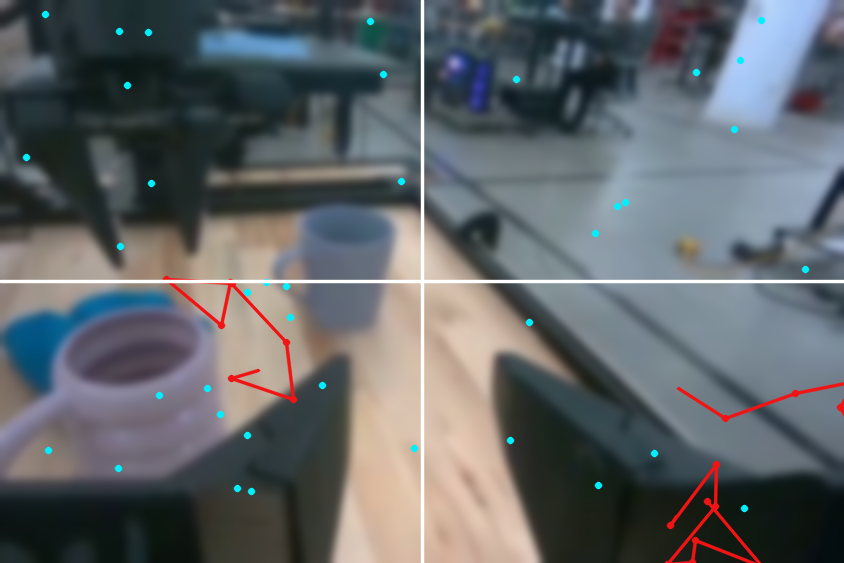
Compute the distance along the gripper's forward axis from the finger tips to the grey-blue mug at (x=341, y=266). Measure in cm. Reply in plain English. Along the tool axis, the grey-blue mug at (x=341, y=266) sits beyond the tool tip by 32.3 centimetres.
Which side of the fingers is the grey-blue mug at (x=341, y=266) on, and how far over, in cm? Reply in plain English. For the fingers to line up with the grey-blue mug at (x=341, y=266), the hand should shift 3.9 centimetres left.
